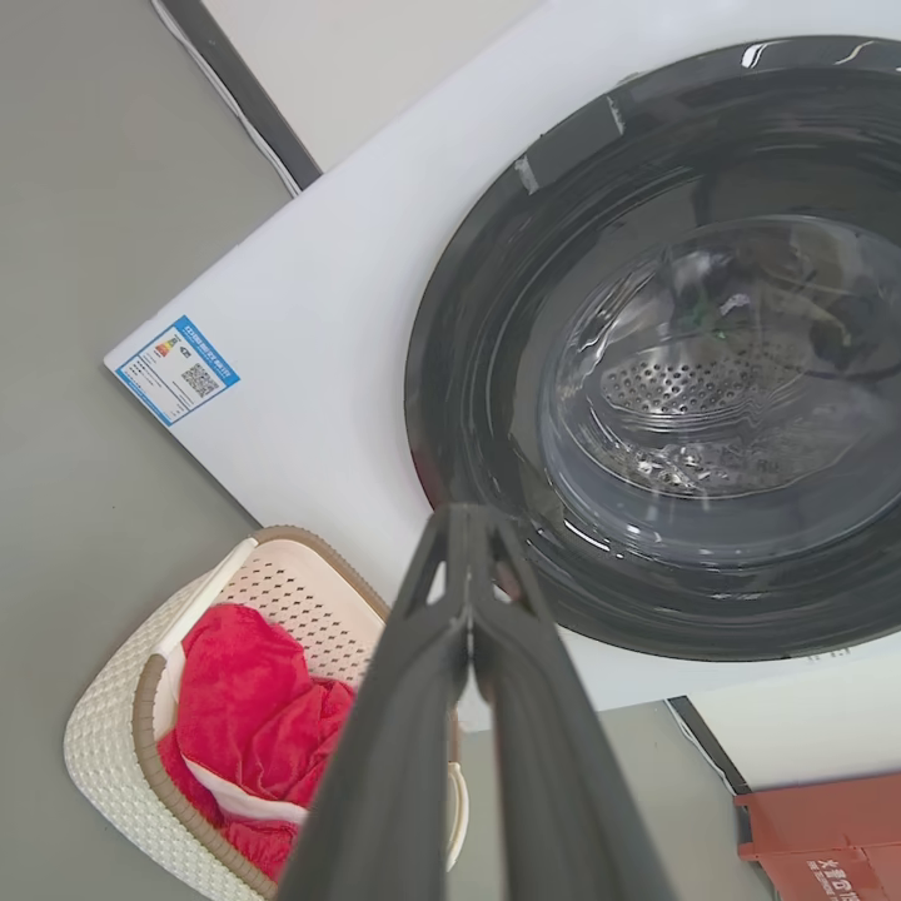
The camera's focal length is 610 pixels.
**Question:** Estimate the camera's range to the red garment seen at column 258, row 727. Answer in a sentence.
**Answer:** The red garment seen at column 258, row 727 sits about 50.9 centimeters away.

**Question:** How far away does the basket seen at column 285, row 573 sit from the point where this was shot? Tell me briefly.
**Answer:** Approximately 55.6 centimeters.

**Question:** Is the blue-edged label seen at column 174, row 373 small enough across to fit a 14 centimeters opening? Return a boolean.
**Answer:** true

